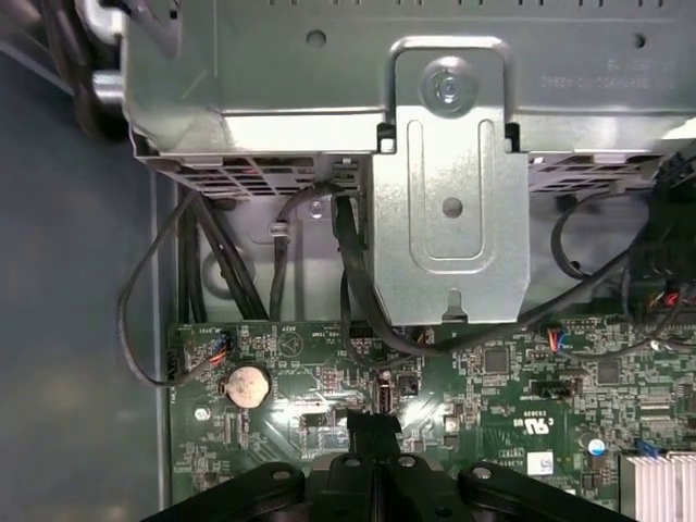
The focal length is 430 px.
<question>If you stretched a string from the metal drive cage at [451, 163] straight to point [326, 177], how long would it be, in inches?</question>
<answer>Best guess: 2.2 in.</answer>
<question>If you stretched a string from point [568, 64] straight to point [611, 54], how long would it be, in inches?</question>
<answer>Best guess: 0.6 in.</answer>
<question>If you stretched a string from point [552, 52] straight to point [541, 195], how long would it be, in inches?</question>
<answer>Best guess: 4.1 in.</answer>
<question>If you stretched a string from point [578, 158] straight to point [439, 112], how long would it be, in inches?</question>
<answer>Best guess: 2.1 in.</answer>
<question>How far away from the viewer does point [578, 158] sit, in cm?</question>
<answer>The camera is 14.5 cm from point [578, 158].</answer>
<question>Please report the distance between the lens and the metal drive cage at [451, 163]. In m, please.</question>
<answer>0.133 m, roughly.</answer>
